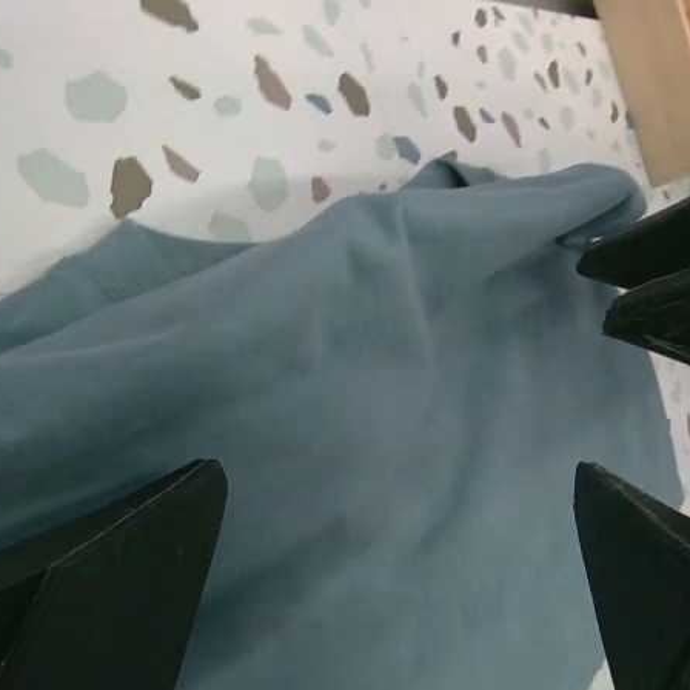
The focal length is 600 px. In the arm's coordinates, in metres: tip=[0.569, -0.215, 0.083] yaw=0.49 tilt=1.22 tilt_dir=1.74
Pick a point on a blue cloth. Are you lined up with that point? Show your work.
Blue cloth: at (398, 376)
Where the gripper would land if lowered vertically: (311, 484)
Gap right in the picture ≈ 0.031 m
Gap up in the picture ≈ 0.038 m
Picture right, in the arm's axes = (cos(yaw), sin(yaw)) = (cos(0.49), sin(0.49)) = (0.882, 0.471)
Picture up, in the arm's axes = (-sin(yaw), cos(yaw)) = (-0.471, 0.882)
Move = gap right × picture right + gap up × picture up = 0.031 × (0.882, 0.471) + 0.038 × (-0.471, 0.882) = (0.009, 0.048) m
New position = tip + move = (0.569, -0.215) + (0.009, 0.048) = (0.578, -0.167) m
Length of the move = √(0.009² + 0.048²) = 0.049 m
Lined up (within 0.02 m)? 0.049 ≥ 0.02, so no
